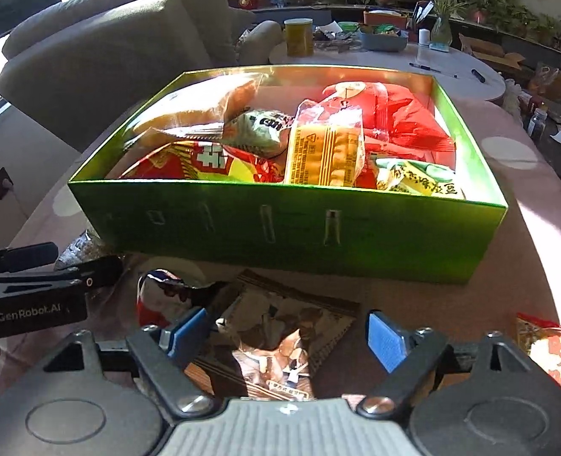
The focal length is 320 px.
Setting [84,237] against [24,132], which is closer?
[84,237]

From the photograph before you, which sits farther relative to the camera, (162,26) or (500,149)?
(162,26)

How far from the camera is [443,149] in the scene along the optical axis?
0.678 feet

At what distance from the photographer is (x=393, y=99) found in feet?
0.727

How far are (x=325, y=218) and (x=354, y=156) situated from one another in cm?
4.6

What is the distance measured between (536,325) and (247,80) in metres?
0.290

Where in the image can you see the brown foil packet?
(283,337)

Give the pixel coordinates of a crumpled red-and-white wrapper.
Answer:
[156,294]

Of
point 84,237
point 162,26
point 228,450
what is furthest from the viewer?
point 162,26

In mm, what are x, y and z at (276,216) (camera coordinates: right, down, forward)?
(-2, -6, 165)

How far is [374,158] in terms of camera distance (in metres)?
0.211

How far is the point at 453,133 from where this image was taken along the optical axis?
0.210 metres

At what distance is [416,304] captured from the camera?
17.1 cm

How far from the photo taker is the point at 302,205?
15.6cm

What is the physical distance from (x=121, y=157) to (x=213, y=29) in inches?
17.87

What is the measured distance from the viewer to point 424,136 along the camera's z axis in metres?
0.211

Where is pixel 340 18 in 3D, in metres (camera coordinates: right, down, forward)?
(0.414, -1.487, 1.841)

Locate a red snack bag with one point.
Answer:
(550,354)

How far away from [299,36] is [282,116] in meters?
0.708

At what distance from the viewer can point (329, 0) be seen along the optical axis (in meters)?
1.830
